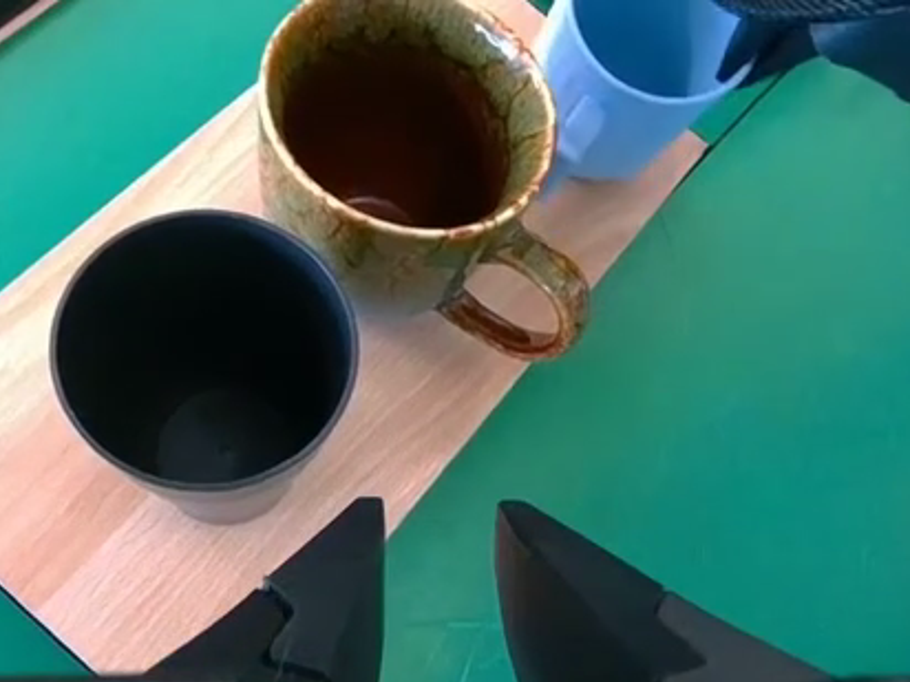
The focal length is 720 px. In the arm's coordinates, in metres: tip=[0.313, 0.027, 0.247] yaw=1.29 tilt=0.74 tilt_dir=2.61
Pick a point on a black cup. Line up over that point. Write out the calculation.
Black cup: at (202, 352)
Where the gripper would land: (288, 627)
Gap right in the image: about -0.045 m
Gap up in the image: about 0.095 m
Image right, in the arm's axes = (cos(yaw), sin(yaw)) = (cos(1.29), sin(1.29)) = (0.277, 0.961)
Image up, in the arm's axes = (-sin(yaw), cos(yaw)) = (-0.961, 0.277)
Move = gap right * image right + gap up * image up = -0.045 * (0.277, 0.961) + 0.095 * (-0.961, 0.277) = (-0.104, -0.017) m
New position = tip + move = (0.313, 0.027) + (-0.104, -0.017) = (0.209, 0.010) m
Length of the move = sqrt((-0.104)^2 + (-0.017)^2) = 0.105 m
Already lined up (within 0.02 m)? 0.105 >= 0.02, so no
